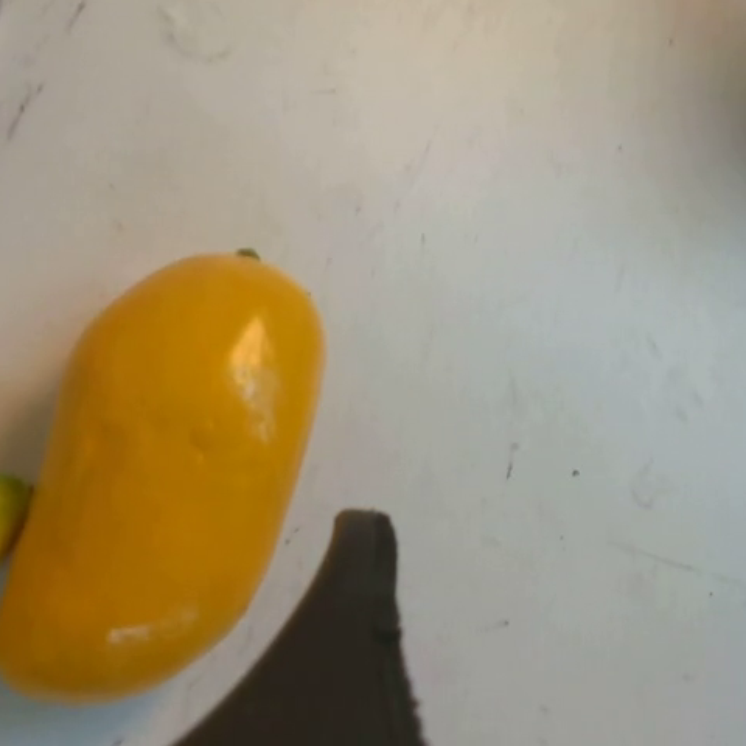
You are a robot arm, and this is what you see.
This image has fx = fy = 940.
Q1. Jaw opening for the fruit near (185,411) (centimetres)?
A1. roughly 5.9 cm

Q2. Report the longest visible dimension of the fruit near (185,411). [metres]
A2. It's 0.111 m long.

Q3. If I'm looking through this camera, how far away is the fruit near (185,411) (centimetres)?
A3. Depth: 21.4 cm.

